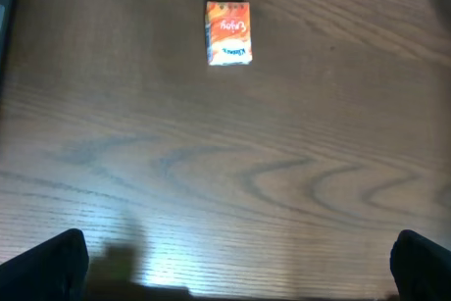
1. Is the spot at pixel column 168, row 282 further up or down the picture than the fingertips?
down
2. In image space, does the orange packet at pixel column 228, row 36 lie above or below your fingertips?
above
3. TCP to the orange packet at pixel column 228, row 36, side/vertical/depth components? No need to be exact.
left 1 centimeter, up 1 centimeter, forward 33 centimeters
